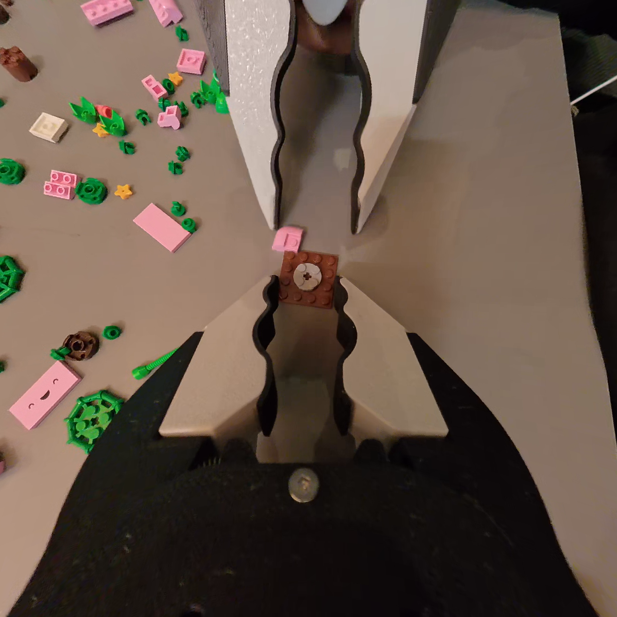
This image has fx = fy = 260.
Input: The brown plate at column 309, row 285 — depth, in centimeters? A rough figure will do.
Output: 15
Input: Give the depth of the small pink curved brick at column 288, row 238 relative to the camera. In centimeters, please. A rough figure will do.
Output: 16
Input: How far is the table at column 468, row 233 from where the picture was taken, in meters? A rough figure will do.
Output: 0.16
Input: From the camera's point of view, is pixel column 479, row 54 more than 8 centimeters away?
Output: Yes
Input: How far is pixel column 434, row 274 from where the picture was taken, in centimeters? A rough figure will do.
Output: 16
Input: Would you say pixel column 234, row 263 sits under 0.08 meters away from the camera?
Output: No
